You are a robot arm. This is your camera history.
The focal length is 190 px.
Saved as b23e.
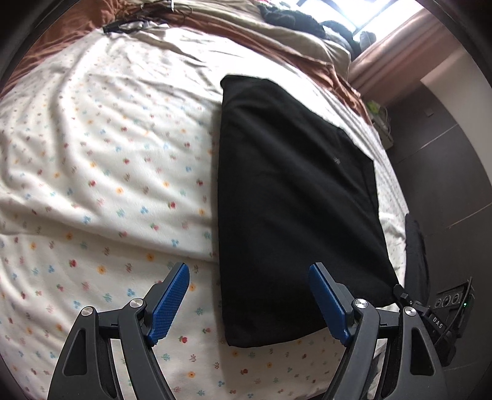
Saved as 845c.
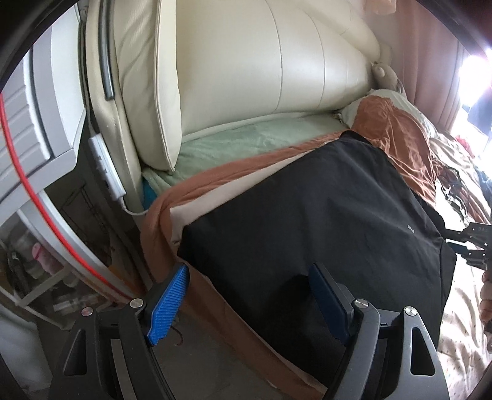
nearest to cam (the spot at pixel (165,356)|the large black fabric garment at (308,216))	the large black fabric garment at (308,216)
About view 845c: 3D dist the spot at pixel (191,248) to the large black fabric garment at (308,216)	0.09 m
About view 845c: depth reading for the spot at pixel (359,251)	0.13 m
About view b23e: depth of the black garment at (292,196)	0.18 m
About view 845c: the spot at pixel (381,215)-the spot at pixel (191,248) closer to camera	the spot at pixel (191,248)
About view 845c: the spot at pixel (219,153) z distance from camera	0.35 m
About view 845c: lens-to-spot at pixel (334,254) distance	0.13 m
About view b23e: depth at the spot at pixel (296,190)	0.18 m
